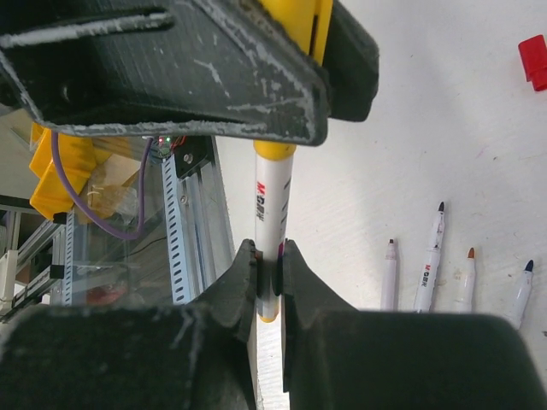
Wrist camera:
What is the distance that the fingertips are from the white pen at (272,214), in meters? 0.053 meters
